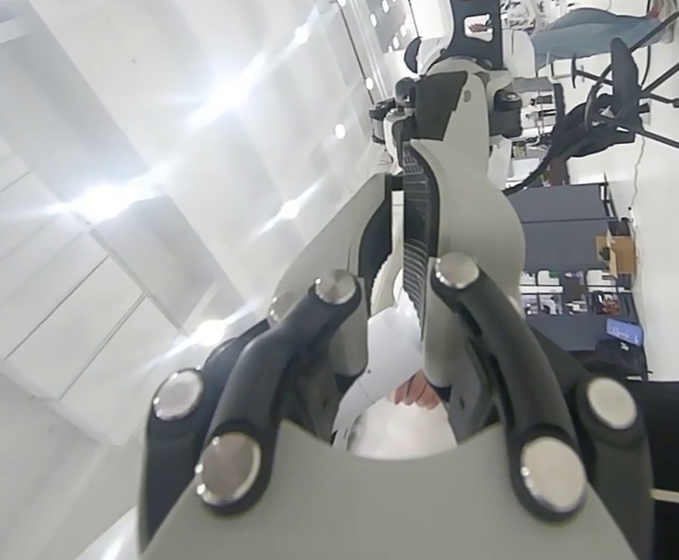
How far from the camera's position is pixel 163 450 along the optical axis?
0.255ft

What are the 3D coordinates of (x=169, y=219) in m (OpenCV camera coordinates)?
(-1.579, -0.624, 4.195)

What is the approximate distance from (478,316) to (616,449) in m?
0.027

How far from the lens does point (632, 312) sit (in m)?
4.132

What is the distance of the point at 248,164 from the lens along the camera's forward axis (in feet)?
14.963

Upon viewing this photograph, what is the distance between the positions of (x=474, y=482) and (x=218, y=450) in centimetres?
3.6

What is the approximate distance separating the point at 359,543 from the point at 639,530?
3.7cm

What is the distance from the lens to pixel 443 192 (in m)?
0.099

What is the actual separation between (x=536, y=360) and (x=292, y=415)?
42mm

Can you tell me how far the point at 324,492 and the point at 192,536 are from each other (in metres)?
0.017

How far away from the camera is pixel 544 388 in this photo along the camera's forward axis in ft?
0.230

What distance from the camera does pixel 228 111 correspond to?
14.104ft

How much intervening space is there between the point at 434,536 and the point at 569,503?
0.058 feet

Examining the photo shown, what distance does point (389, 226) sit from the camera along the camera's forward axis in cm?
11.2

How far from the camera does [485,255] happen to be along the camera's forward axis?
0.095 metres

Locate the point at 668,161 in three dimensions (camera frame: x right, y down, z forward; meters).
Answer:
(2.306, -0.805, 2.593)

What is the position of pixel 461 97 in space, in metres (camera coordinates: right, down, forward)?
(0.054, -0.081, 0.171)

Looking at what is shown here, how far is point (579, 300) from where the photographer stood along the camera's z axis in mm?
4452
